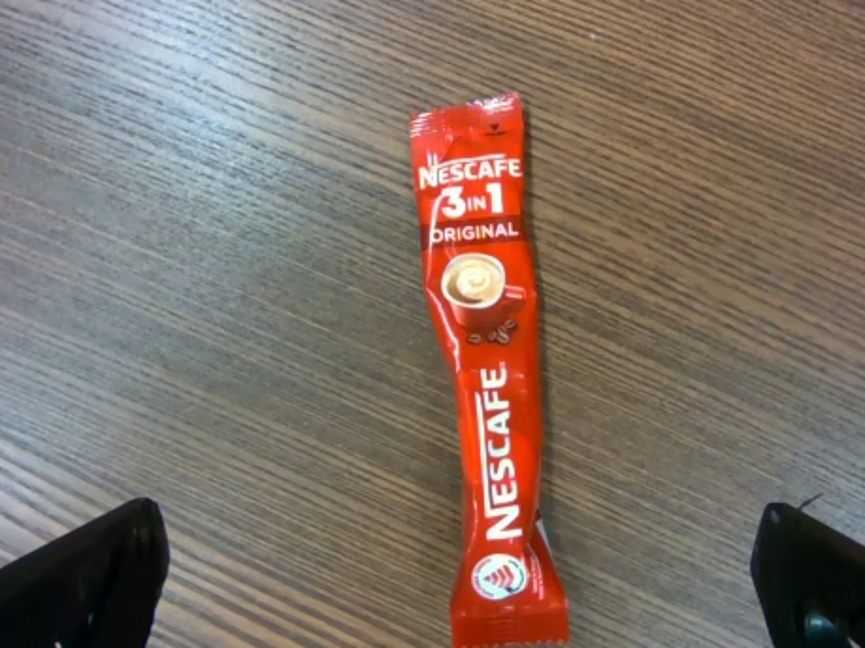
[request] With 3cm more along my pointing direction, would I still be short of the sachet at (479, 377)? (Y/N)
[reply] Y
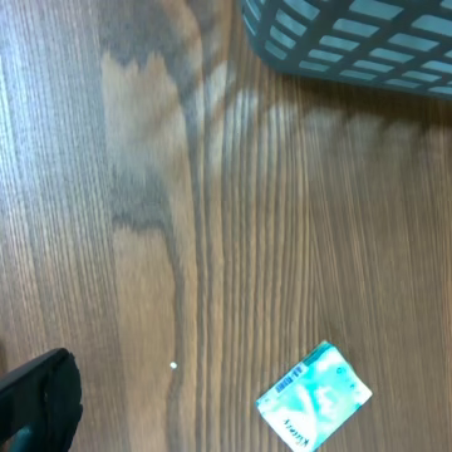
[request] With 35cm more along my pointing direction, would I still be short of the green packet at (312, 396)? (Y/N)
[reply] N
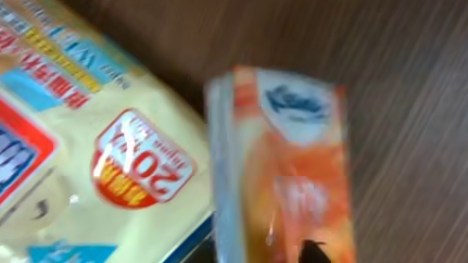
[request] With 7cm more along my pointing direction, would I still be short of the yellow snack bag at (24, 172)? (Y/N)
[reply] N
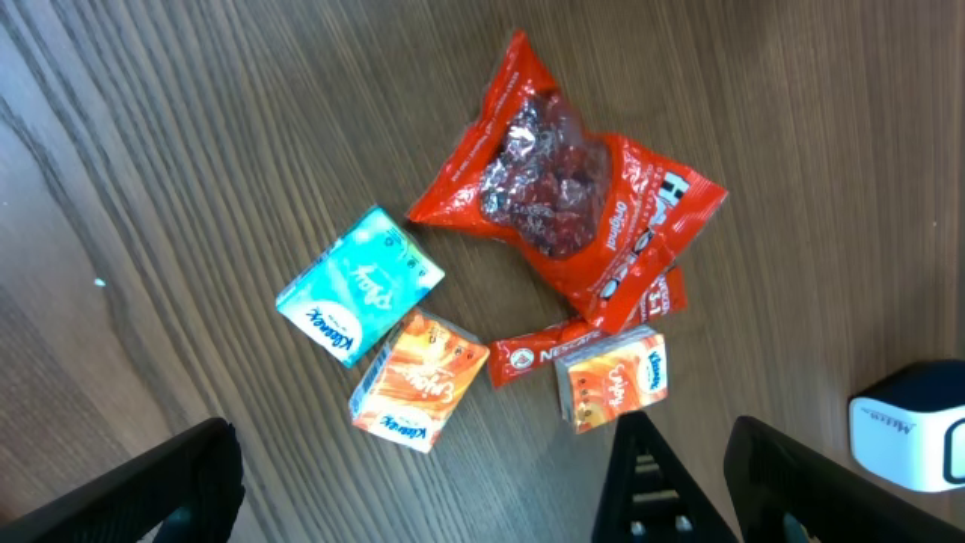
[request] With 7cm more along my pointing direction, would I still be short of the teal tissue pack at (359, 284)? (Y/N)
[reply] Y
